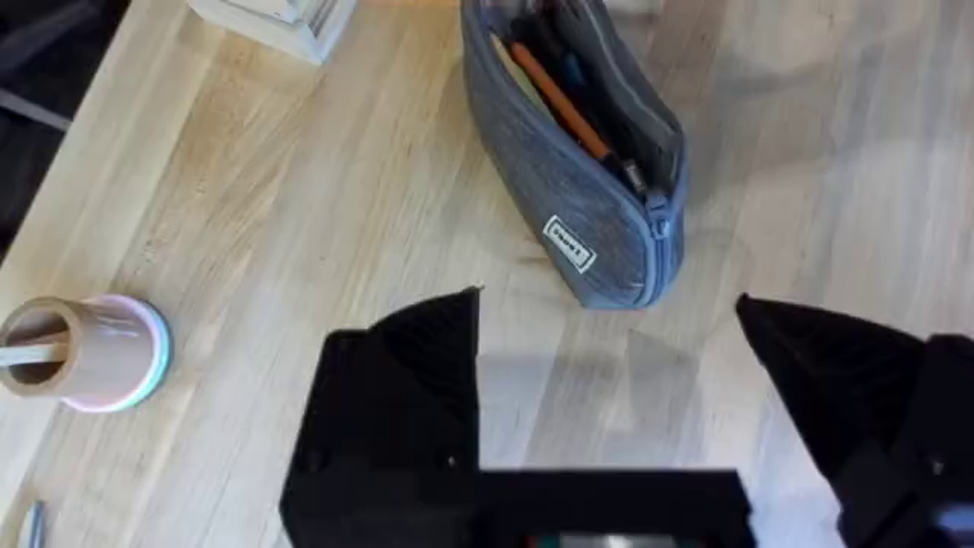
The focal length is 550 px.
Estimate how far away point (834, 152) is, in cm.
39.0
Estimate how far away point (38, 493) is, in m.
0.373
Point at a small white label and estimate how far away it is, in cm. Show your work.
Location: (580, 253)
Endpoints: (547, 222), (590, 265)
Size in the image = √((590 − 547)² + (265 − 222)²) = 61 px
Actual size ≈ 3.9 cm
Distance from the camera = focal length × actual size / size in the image = 550 × 3.9 / 61 = 35.2 cm
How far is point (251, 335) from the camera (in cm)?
38.7
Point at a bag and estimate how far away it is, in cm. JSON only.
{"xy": [606, 229], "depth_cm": 31.7}
